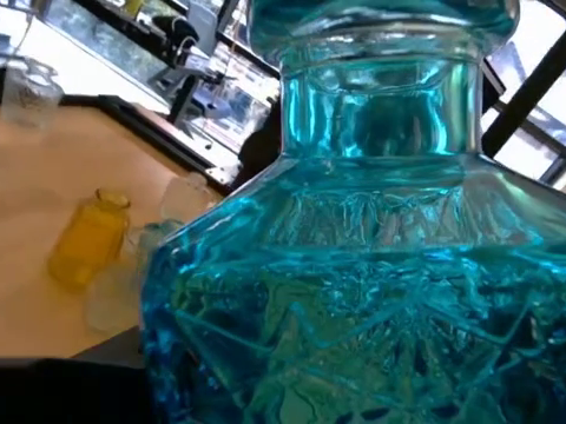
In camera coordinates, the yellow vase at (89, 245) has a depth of 405 mm.
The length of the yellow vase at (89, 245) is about 116 mm.
